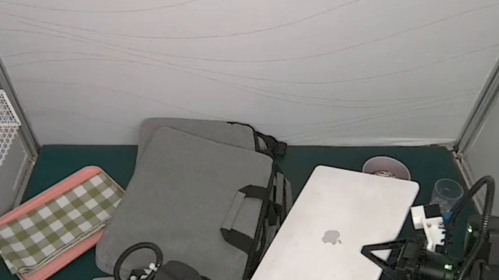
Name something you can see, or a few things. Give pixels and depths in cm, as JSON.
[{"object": "grey zippered laptop bag", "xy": [244, 135], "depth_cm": 116.0}, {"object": "grey laptop sleeve bag", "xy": [218, 207], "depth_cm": 98.1}, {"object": "green checkered cloth", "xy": [31, 239], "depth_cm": 104.2}, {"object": "clear plastic cup", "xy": [443, 192], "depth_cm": 106.8}, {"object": "pink bowl with contents", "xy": [391, 167], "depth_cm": 114.3}]
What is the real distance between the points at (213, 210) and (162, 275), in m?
0.32
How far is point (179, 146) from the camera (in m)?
1.09
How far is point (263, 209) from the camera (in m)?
1.01
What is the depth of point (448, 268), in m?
0.68
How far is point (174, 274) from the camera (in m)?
0.67
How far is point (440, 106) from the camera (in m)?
1.17
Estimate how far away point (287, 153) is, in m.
1.24
